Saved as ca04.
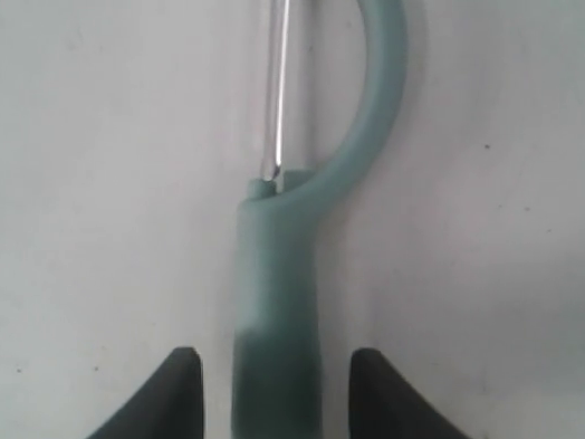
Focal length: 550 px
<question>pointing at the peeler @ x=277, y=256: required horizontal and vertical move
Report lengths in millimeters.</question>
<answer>2 right, then 28 up</answer>
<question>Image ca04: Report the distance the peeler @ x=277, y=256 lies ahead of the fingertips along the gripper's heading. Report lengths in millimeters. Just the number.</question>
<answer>9</answer>
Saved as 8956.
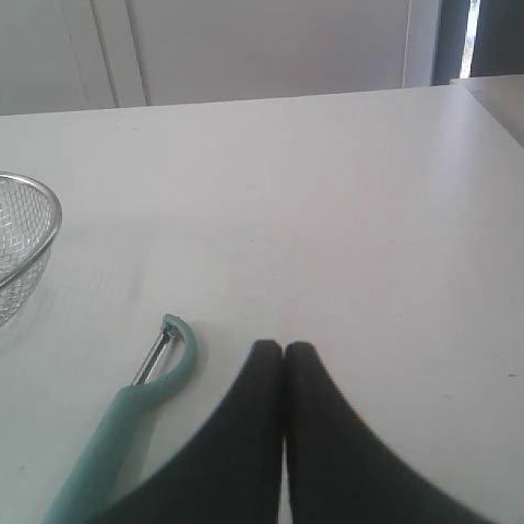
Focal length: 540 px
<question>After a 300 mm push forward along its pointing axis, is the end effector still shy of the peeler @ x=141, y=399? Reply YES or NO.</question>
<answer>NO</answer>
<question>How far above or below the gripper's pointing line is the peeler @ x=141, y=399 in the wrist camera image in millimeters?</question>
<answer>119 down</answer>
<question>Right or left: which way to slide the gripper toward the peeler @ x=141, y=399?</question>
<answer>left</answer>
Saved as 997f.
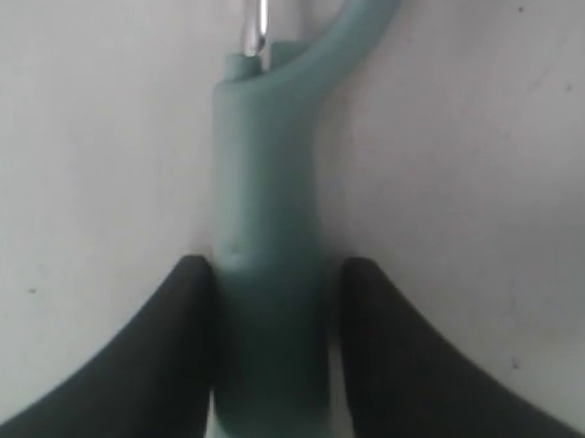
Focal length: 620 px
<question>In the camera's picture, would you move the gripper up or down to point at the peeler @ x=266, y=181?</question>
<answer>up</answer>
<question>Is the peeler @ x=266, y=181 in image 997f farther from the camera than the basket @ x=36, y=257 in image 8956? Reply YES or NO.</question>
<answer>NO</answer>
